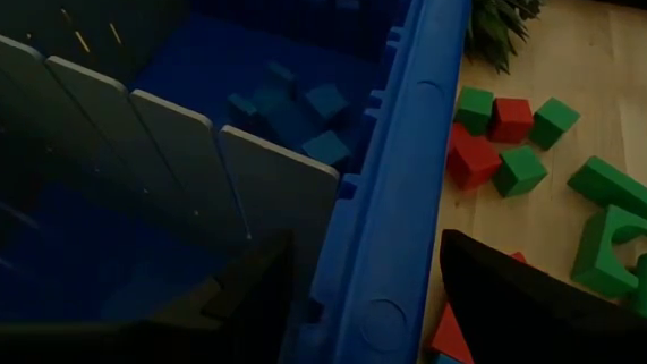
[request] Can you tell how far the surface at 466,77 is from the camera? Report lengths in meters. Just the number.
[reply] 0.378
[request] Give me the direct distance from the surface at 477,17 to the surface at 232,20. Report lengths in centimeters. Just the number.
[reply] 24.9
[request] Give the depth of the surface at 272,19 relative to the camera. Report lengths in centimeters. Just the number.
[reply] 35.4
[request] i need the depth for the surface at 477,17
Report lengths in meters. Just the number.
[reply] 0.366
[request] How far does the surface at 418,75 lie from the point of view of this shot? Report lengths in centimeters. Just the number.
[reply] 11.9
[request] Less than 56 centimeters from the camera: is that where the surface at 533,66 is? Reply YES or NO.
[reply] YES.
